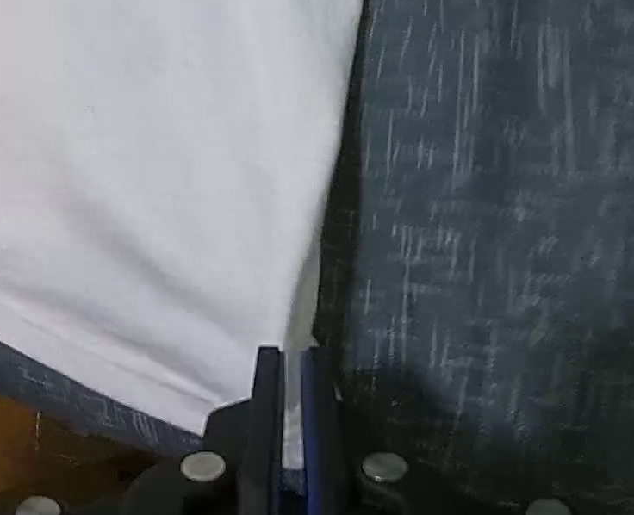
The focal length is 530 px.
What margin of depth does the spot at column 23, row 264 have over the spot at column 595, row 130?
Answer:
6.1 centimeters
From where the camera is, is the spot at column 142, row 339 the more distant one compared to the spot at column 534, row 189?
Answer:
yes
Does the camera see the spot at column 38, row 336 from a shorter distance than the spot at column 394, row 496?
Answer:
no
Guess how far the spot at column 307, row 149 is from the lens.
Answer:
16.9 centimeters
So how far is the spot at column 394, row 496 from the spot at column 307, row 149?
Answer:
11.8 centimeters
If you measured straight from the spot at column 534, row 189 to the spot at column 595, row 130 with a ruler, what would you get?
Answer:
2.8 centimeters
